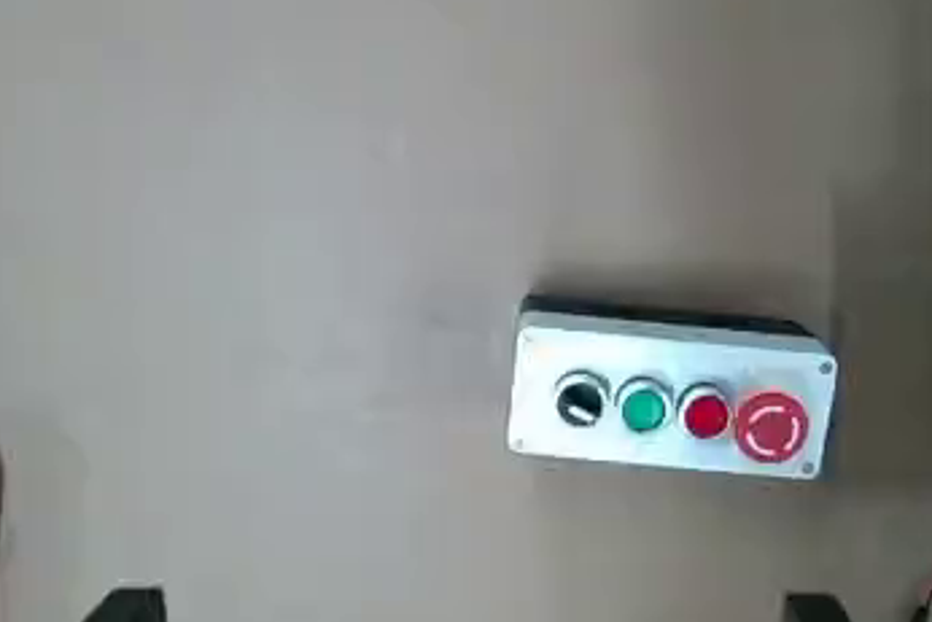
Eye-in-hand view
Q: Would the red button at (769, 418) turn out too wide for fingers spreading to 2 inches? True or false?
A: False
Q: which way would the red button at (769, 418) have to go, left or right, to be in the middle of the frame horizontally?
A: Left
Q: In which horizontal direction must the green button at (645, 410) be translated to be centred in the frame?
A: Left
